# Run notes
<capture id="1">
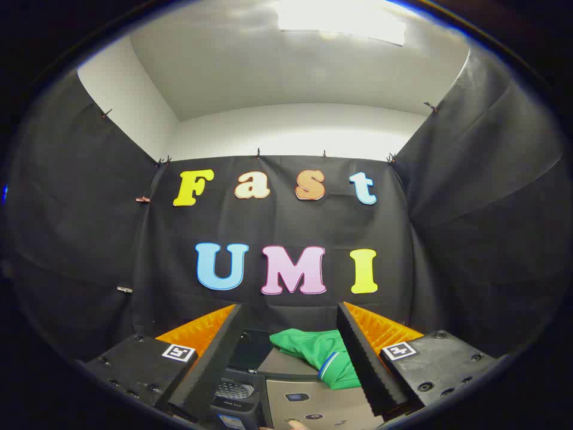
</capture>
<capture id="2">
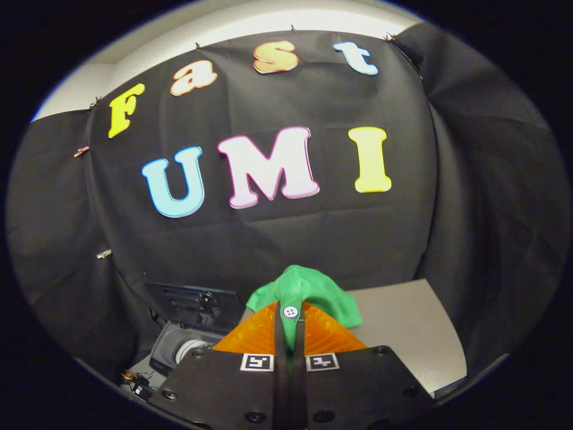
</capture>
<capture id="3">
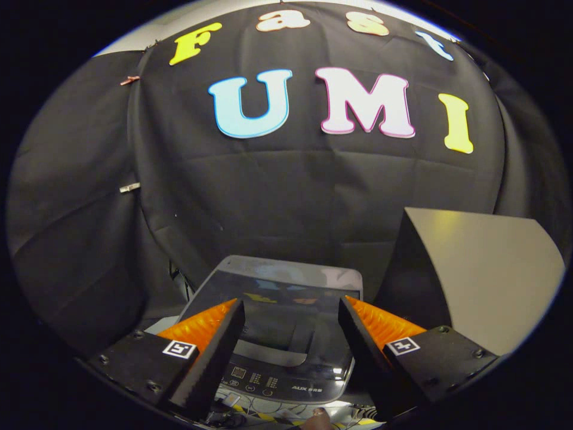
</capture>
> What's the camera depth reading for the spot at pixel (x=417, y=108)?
48.6 centimetres.
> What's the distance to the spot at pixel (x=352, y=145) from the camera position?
59.6 centimetres.
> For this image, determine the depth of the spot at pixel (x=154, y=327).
72.6 centimetres.
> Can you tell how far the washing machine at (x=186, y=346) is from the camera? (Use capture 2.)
44.8 centimetres.
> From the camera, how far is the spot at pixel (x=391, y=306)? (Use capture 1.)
86.3 centimetres.
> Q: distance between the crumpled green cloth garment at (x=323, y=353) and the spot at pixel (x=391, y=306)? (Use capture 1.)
83.2 centimetres.
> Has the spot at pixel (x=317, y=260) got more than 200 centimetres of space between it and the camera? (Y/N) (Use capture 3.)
N.
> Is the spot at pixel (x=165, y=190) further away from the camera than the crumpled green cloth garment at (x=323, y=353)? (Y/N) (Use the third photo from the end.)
Y.
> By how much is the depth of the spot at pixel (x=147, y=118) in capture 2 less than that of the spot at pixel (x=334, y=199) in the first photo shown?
58.4 centimetres.
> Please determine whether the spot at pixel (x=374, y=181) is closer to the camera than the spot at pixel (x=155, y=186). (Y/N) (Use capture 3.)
Y.
